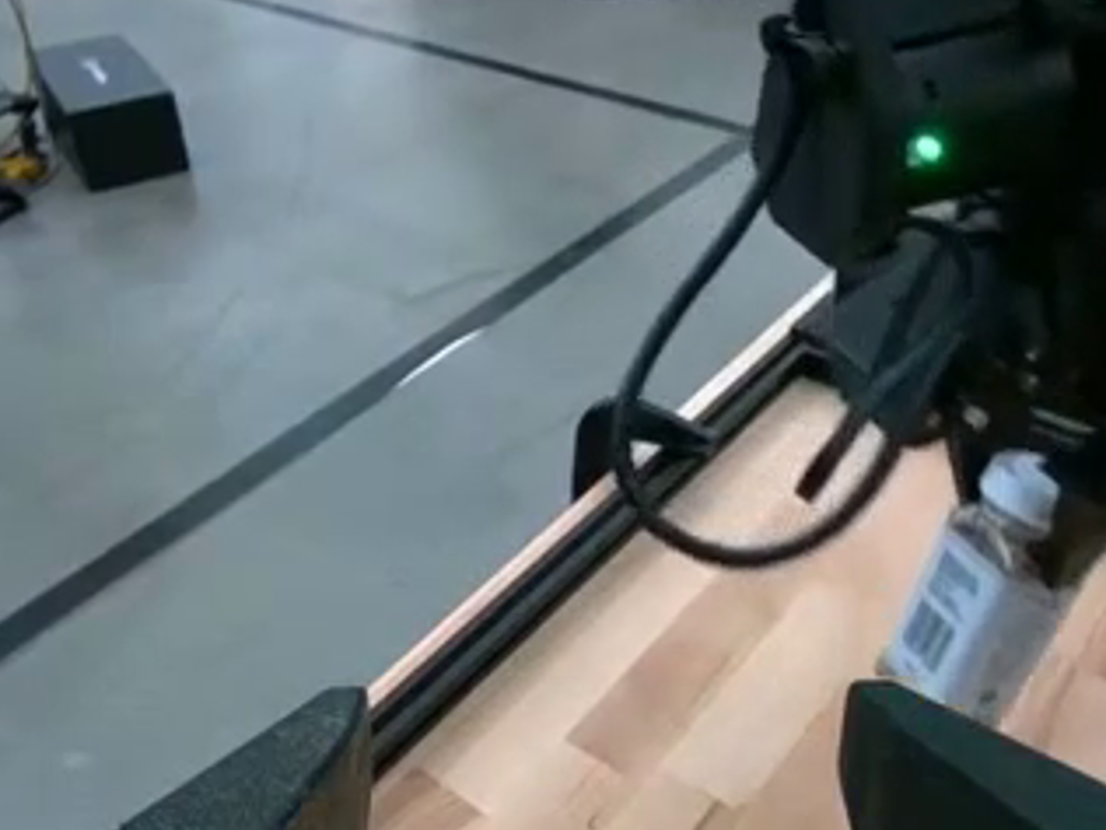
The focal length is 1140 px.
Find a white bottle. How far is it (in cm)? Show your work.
Position in the image: (981, 614)
Edge pixels: (935, 554), (1061, 615)
Size in the image = sqrt((1061 - 935)**2 + (615 - 554)**2) = 140 px
True size ~ 4.8 cm
Distance = focal length * true size / size in the image = 1140 * 4.8 / 140 = 39.1 cm
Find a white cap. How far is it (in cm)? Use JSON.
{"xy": [1013, 485], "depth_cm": 38.2}
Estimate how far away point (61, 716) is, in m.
1.67
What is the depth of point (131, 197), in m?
3.00
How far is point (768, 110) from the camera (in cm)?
32.1
